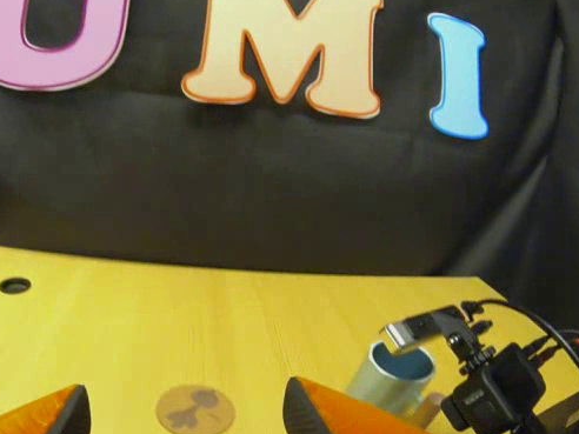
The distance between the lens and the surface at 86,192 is 558 mm.
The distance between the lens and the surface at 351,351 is 525 mm.
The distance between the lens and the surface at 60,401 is 102 mm.
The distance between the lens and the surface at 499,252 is 870 mm.
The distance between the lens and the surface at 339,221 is 721 mm.
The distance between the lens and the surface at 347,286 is 736 mm.
